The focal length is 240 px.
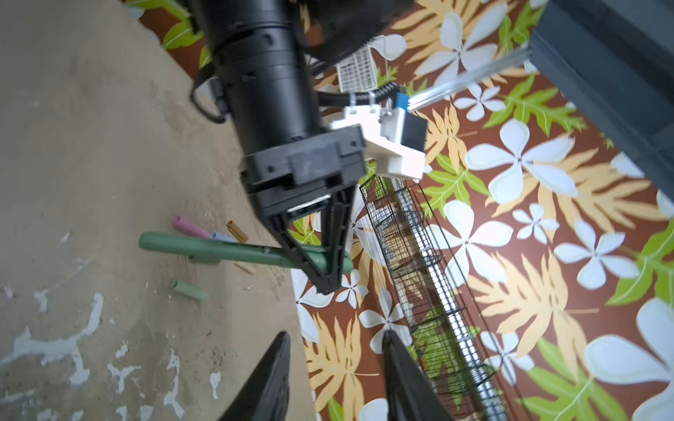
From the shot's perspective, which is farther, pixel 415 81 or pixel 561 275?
pixel 415 81

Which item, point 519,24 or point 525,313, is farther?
point 519,24

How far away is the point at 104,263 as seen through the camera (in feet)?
0.807

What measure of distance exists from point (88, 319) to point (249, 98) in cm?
25.4

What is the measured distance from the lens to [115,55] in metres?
0.352

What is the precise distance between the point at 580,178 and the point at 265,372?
86.3cm

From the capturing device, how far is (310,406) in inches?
21.41

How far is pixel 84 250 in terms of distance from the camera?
0.768 ft

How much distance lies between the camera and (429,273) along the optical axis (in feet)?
2.034

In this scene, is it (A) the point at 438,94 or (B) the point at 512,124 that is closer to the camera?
(B) the point at 512,124

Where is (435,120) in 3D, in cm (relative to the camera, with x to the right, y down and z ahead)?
(33.2, -27.9, 79.7)

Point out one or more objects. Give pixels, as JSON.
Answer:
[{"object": "dark green pen", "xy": [174, 244]}]

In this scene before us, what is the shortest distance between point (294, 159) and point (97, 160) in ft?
1.003

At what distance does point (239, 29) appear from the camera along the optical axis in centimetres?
11.9

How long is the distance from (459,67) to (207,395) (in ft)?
3.237

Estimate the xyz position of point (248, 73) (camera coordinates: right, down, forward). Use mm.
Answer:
(-46, -67, 125)

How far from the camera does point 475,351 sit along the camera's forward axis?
1.721 ft

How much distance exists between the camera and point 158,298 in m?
0.288
